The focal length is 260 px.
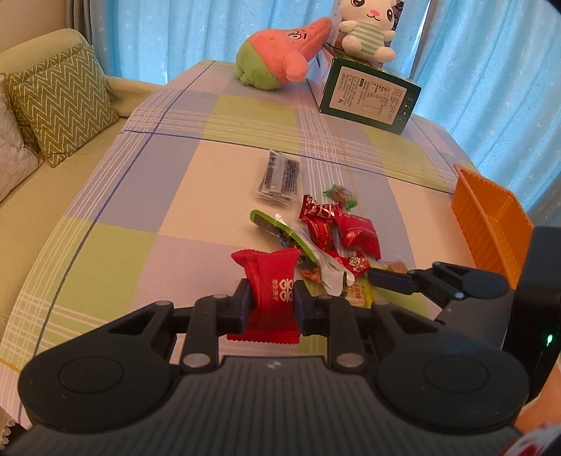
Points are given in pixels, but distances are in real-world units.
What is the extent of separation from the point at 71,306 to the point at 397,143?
0.59 m

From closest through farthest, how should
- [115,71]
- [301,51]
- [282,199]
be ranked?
[282,199] → [301,51] → [115,71]

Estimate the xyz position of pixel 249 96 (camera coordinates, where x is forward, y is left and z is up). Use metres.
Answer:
(0.482, 0.049, 0.251)

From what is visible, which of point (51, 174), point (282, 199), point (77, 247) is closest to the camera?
point (77, 247)

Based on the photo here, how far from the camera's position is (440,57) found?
1.987ft

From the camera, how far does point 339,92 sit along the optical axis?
1.511ft

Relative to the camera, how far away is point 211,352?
64 mm

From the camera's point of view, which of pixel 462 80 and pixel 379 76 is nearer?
pixel 379 76

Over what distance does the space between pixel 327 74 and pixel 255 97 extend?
15.1cm

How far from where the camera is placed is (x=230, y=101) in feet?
1.47

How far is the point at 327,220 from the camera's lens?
0.887 feet

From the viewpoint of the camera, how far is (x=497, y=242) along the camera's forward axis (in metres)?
0.25

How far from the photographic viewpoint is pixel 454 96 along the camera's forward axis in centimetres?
64.8

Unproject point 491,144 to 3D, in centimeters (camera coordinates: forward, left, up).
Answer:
(68.1, -79.6, 28.4)

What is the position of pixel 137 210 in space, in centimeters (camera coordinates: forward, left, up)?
(25.5, 14.5, 1.2)

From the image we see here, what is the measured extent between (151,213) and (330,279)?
0.19 metres

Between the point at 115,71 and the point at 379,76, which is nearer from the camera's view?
the point at 379,76

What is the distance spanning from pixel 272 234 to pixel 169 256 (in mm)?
105

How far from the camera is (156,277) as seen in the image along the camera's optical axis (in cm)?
21.4

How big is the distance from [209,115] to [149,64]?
860 mm

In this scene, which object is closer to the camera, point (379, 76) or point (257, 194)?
point (257, 194)

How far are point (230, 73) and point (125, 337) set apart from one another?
2.116 ft

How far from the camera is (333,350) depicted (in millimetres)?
64
